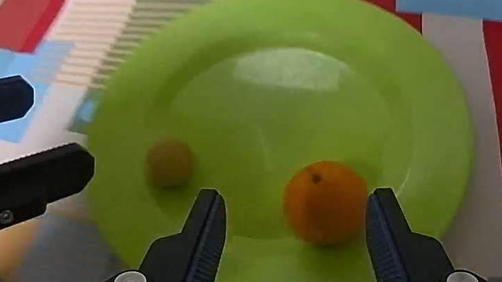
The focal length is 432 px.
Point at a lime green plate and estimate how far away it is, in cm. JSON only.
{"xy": [290, 38], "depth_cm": 28.6}
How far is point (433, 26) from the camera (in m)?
0.295
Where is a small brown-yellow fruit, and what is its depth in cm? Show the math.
Position in the image: (168, 162)
Edges: (168, 138), (170, 189)
Size in the image = sqrt((170 - 168)**2 + (189 - 138)**2) = 51 px
True size ~ 2.7 cm
Distance = focal length * true size / size in the image = 432 * 2.7 / 51 = 22.9 cm
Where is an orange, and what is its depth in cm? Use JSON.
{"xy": [324, 202], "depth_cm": 18.1}
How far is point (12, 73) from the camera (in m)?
0.302
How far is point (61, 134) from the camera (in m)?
0.259
